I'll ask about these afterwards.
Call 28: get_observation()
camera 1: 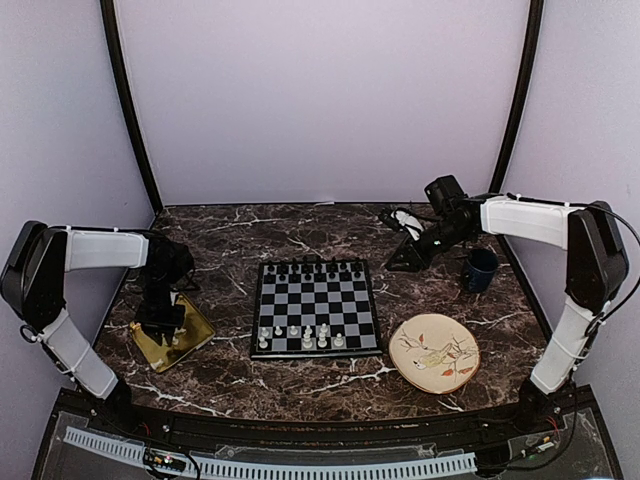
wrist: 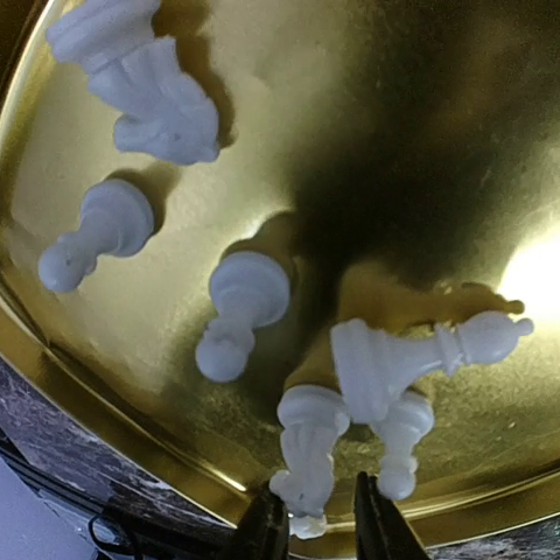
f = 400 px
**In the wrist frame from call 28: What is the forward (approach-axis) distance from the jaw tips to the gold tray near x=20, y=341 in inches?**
0.9 inches.

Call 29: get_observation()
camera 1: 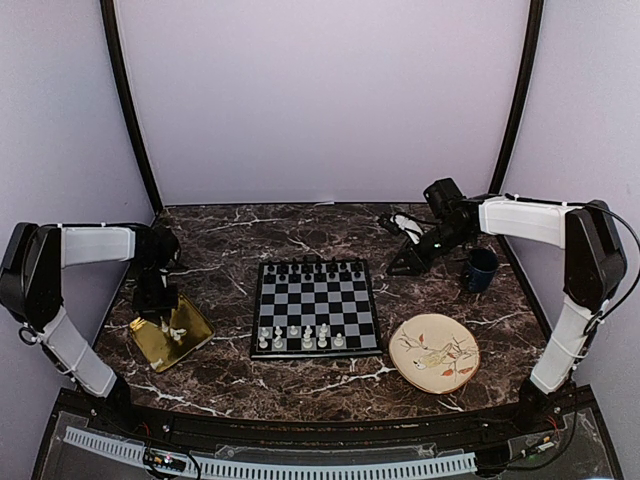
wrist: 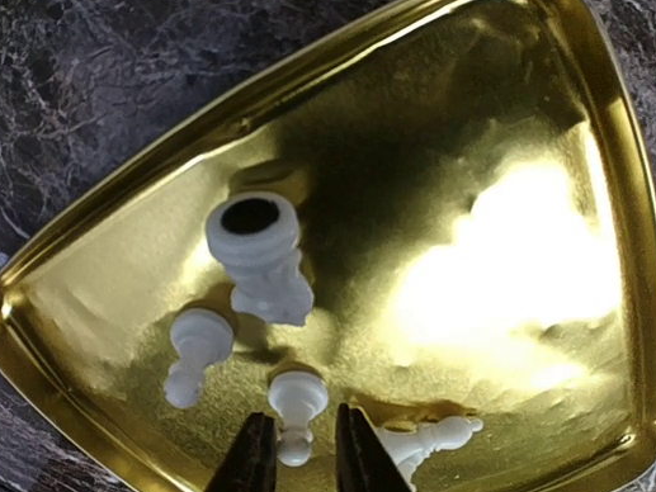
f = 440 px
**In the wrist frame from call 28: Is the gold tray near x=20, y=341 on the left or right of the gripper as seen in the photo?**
Left.

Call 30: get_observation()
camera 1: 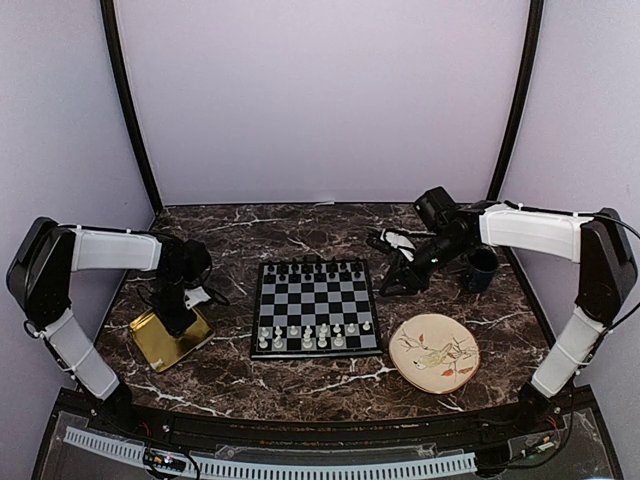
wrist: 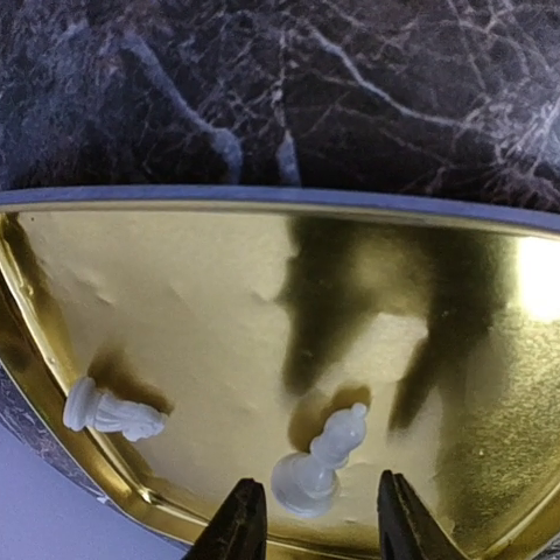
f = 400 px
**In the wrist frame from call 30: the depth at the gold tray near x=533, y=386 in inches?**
3.0 inches.

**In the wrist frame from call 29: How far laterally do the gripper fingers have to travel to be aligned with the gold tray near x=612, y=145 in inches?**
2.4 inches to the right.

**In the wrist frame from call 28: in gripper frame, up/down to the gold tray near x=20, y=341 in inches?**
1.1 inches up.

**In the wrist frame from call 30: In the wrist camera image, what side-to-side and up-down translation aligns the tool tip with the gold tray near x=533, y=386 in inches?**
1.8 inches to the right, 1.4 inches up.

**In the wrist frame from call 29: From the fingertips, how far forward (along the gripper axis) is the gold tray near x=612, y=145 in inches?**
0.2 inches.

